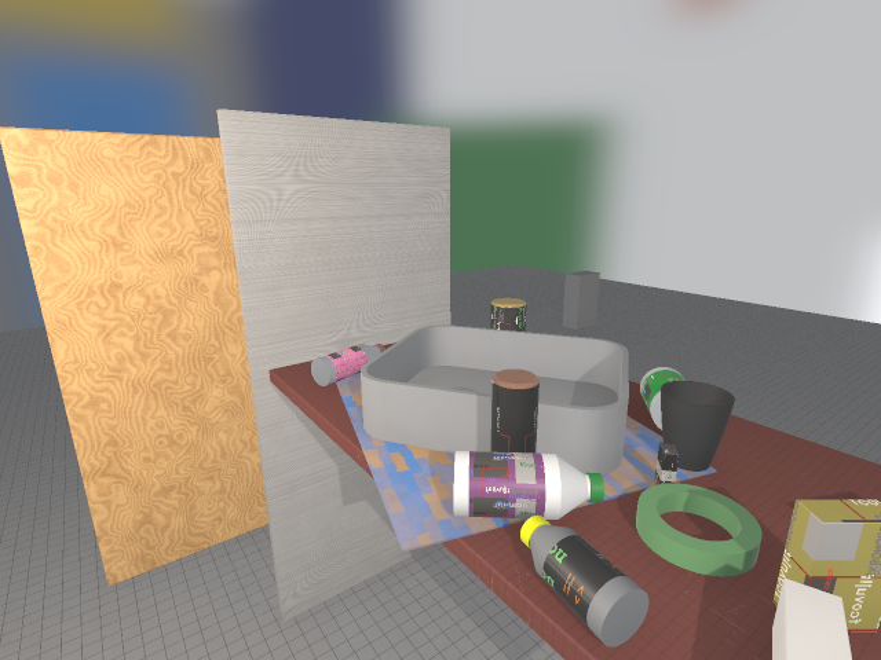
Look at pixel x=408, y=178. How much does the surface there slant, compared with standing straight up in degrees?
0°
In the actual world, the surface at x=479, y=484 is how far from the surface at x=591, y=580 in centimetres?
14 cm
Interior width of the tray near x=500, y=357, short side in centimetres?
28 cm
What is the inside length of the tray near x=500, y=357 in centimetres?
35 cm
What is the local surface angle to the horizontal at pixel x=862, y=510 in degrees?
0°
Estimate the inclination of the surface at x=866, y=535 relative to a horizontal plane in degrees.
90°
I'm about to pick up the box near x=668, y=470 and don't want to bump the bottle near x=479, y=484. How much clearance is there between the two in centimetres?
8 cm
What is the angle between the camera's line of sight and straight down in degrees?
74°
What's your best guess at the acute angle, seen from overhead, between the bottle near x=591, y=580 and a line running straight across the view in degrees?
63°
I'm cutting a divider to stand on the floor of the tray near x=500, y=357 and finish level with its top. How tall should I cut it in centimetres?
8 cm
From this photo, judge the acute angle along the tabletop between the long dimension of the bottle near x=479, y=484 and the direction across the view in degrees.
4°
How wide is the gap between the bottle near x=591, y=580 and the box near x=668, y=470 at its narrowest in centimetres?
16 cm
